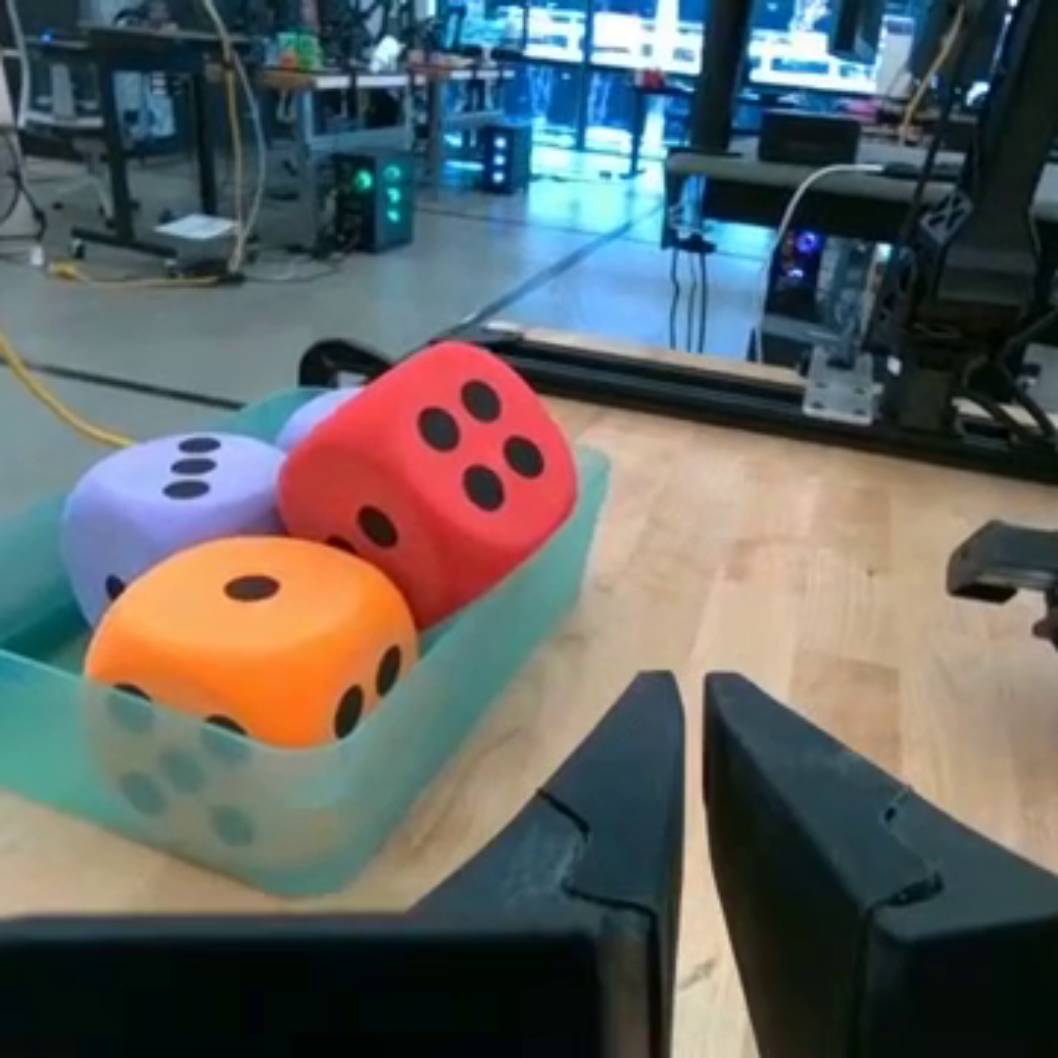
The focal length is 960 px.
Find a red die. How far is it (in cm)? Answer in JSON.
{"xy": [427, 483], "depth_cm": 31.4}
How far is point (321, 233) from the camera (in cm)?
430.9
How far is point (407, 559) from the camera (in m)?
0.320
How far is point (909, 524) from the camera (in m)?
0.581
